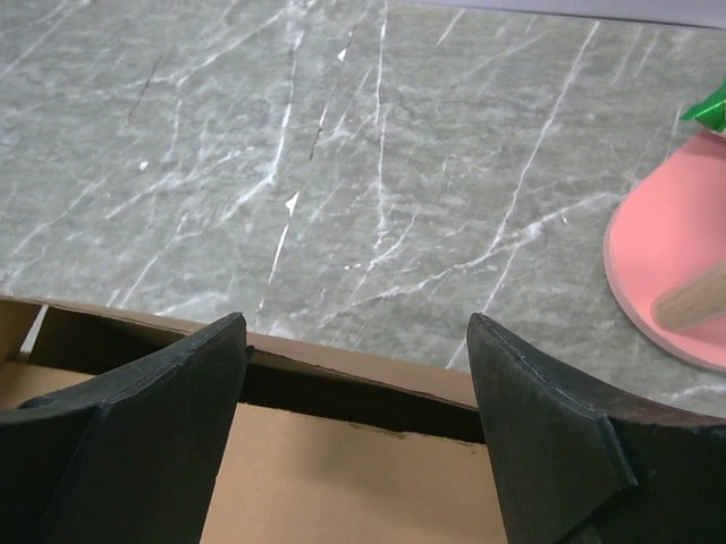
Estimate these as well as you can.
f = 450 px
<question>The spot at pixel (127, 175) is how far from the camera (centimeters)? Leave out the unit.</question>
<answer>47.8</answer>
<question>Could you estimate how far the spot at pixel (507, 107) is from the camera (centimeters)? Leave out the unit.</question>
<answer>46.4</answer>
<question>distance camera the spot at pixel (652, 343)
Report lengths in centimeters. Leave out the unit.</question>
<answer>36.7</answer>
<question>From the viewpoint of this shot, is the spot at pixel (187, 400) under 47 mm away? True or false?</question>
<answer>False.</answer>
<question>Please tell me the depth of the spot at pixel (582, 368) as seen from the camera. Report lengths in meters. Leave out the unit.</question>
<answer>0.366</answer>
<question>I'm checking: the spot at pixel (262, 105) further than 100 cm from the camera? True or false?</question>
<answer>False.</answer>
